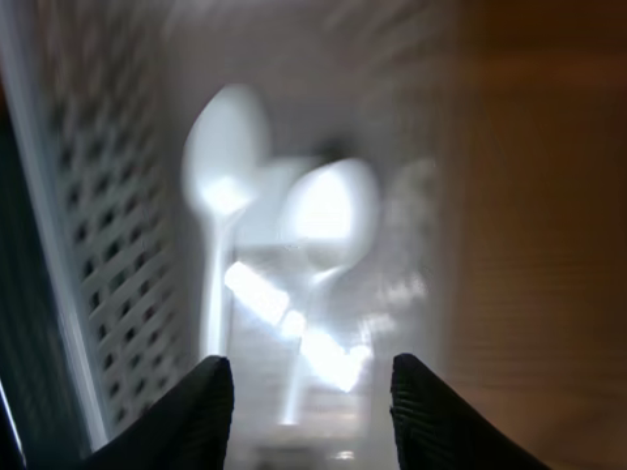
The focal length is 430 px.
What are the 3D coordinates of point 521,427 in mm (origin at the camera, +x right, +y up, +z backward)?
(131, -122, -268)

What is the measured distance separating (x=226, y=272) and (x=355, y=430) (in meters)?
0.132

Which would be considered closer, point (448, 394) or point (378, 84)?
point (448, 394)

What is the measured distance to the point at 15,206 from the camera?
232 millimetres

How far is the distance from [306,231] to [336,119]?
0.061 metres

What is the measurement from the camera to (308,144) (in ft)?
0.715

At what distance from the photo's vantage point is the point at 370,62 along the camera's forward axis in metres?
0.207

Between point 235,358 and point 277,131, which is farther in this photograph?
point 235,358

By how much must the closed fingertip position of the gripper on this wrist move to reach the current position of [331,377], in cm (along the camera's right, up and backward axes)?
(1.3, -5.3, -16.4)

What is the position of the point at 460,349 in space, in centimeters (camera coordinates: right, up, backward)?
(8.7, -6.8, -25.3)

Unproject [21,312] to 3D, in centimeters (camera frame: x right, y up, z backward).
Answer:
(-17.7, -4.7, -25.2)

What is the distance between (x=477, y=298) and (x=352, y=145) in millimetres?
113

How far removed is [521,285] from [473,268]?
0.030 metres

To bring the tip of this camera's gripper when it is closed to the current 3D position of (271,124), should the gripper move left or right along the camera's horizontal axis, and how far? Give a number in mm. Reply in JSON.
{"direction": "left", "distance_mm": 19}

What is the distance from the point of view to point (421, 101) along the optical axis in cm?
21.2

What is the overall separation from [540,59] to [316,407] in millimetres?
229

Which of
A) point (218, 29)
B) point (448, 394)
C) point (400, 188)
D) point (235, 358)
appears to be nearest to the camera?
point (448, 394)

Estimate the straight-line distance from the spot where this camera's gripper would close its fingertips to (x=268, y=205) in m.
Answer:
0.143

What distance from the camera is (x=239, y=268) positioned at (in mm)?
237

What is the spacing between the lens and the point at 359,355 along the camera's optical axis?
0.836 feet

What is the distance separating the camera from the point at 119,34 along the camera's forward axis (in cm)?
20.2

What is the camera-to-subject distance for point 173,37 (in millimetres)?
203

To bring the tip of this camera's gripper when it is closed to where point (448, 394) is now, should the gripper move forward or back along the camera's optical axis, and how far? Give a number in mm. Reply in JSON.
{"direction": "back", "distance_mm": 22}

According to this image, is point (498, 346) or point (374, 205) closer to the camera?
point (374, 205)

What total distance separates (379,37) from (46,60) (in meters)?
0.164

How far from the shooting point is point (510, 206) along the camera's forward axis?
0.227m

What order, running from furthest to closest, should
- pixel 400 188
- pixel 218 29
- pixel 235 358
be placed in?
pixel 235 358 → pixel 400 188 → pixel 218 29
